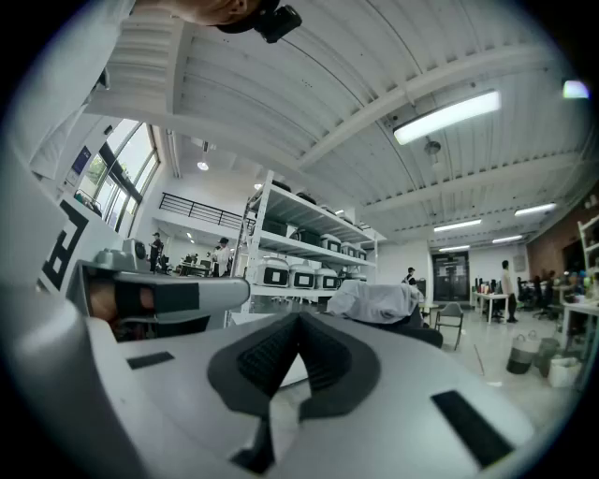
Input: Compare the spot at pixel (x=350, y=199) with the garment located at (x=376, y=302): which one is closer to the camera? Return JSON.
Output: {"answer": "garment located at (x=376, y=302)"}
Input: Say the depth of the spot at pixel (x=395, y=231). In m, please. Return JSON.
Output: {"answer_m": 3.896}
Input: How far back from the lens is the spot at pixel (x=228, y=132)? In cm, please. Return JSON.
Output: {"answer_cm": 143.1}
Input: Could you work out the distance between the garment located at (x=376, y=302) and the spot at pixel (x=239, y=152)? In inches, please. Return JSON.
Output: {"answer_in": 85.4}
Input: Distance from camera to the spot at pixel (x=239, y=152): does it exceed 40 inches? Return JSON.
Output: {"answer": true}
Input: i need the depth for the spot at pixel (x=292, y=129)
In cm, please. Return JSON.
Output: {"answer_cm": 153.1}
